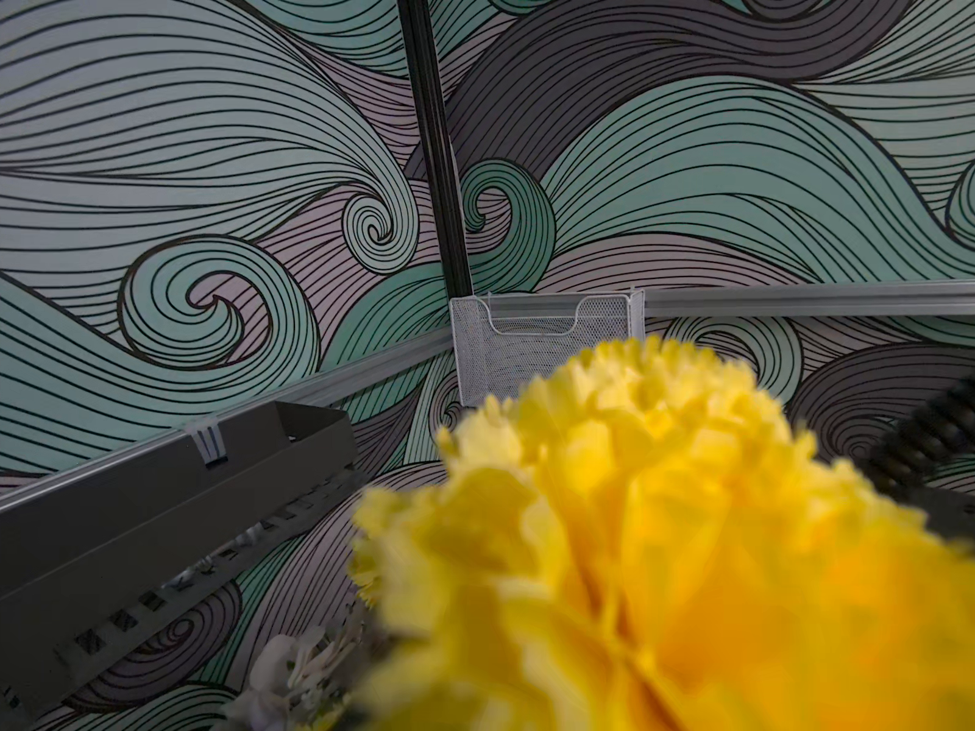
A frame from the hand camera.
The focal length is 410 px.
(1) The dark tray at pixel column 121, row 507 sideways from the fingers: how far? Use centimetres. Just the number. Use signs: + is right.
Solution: -31.3
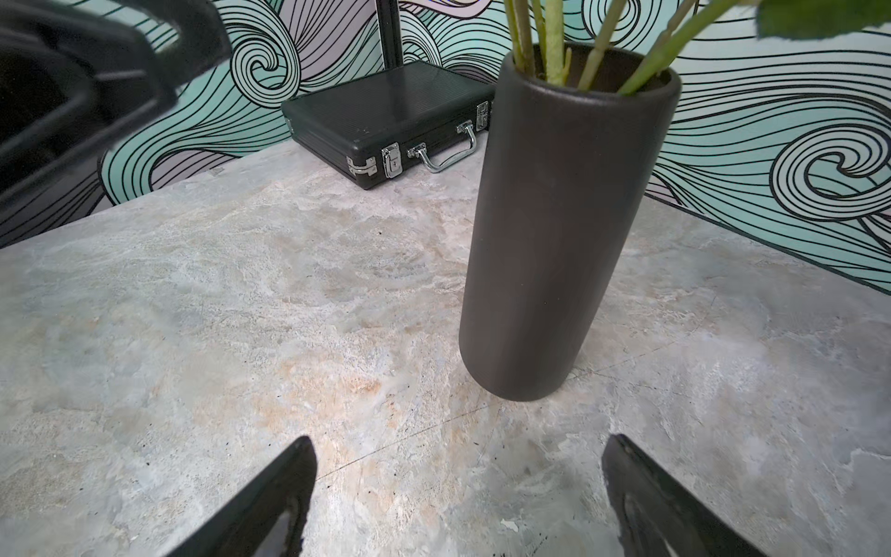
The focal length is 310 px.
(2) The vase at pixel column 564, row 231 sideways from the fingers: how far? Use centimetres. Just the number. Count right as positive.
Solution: +5.0
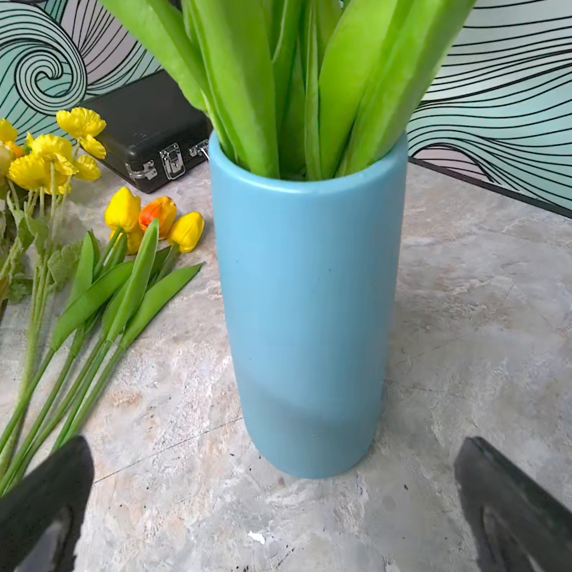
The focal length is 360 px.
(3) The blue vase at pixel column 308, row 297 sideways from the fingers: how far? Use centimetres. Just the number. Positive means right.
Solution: +1.5
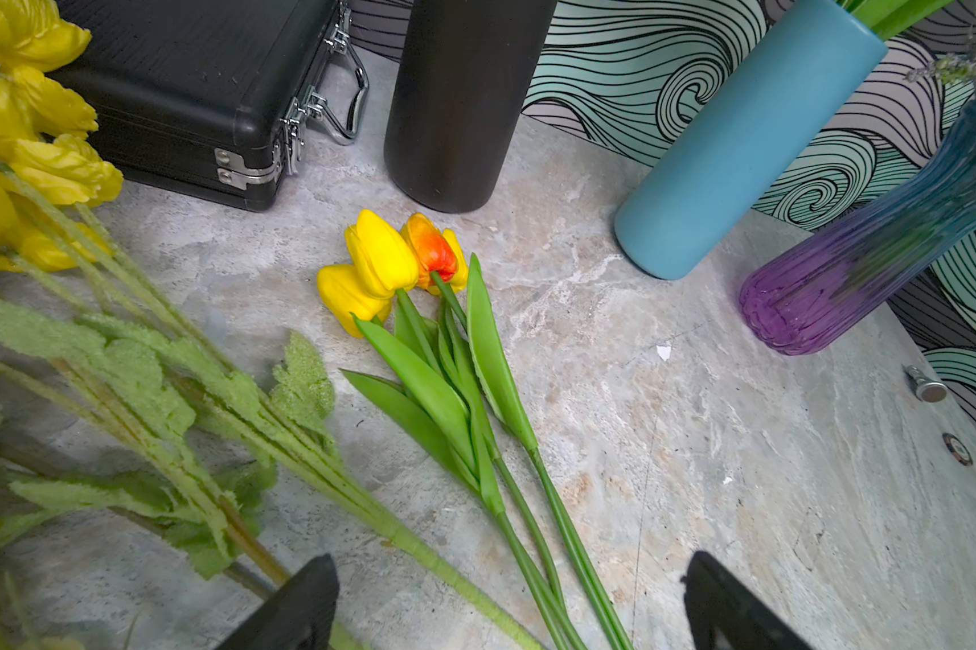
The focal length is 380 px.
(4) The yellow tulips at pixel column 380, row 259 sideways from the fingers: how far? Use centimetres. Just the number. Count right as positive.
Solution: -7.2
